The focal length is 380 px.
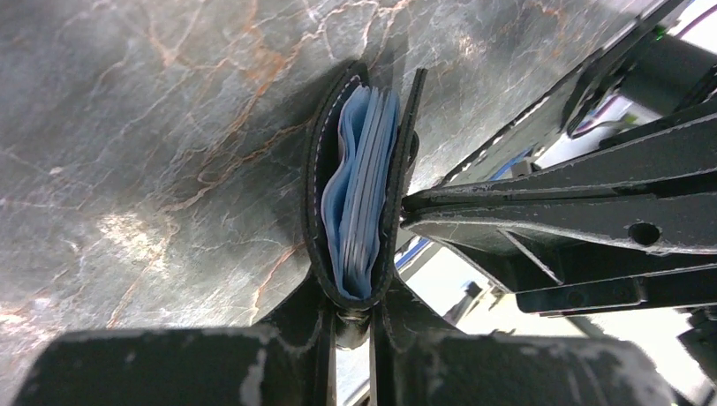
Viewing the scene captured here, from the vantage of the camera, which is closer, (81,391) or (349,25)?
(81,391)

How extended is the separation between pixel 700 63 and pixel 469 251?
31.7 centimetres

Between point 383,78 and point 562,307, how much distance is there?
0.125m

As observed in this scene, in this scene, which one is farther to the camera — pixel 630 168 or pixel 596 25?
pixel 596 25

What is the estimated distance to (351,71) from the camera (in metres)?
0.111

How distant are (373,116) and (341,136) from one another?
0.036 feet

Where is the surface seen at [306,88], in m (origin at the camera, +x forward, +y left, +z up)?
(0.106, 0.014, 0.032)

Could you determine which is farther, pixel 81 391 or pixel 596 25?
pixel 596 25

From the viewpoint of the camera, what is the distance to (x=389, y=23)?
0.112 metres

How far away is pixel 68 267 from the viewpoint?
90 mm

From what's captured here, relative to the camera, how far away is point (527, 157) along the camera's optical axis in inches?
13.31

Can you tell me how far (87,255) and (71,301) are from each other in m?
0.016

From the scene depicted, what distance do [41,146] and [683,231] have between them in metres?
0.175

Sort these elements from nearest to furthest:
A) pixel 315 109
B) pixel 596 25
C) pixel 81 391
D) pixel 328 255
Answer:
1. pixel 81 391
2. pixel 328 255
3. pixel 315 109
4. pixel 596 25

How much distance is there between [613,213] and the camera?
13.2 cm

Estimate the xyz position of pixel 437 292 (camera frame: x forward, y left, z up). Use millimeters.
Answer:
(523, -108, -123)

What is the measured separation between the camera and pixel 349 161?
3.86 inches

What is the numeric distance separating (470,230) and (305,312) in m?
0.085

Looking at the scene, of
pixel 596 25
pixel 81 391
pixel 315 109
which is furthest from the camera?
pixel 596 25

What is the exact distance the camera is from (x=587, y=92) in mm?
326

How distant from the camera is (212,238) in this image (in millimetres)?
120

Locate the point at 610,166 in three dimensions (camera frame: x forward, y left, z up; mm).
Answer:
(138, -92, 13)

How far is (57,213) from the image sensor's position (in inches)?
3.12
